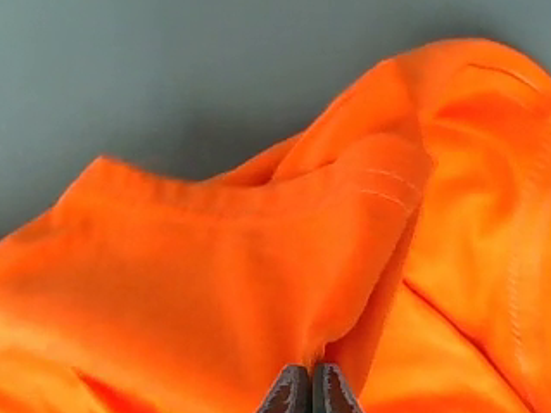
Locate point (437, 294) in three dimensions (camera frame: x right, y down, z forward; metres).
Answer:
(0.066, 0.036, 0.270)

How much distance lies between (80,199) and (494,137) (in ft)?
0.545

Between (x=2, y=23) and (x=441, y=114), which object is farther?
(x=2, y=23)

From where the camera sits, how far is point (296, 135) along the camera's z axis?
0.866ft

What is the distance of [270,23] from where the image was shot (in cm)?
26.9

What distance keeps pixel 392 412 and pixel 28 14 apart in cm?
22.6

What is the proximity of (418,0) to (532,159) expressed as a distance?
0.232 ft

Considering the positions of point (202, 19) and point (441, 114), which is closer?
point (441, 114)

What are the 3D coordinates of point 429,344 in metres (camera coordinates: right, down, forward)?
(0.064, 0.057, 0.273)

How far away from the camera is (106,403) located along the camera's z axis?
13.04 inches

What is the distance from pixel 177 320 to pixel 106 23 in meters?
0.124

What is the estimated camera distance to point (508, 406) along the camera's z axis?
266 mm

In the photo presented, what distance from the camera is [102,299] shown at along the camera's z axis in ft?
0.896

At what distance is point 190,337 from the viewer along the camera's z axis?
25.8cm

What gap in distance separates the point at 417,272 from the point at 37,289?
155mm

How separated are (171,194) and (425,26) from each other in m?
0.117

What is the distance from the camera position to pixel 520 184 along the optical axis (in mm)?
245

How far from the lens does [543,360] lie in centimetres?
26.3

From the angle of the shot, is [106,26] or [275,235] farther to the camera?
[106,26]

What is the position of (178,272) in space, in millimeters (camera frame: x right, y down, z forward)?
(-37, 26, 267)

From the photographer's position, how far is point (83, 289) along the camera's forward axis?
276mm
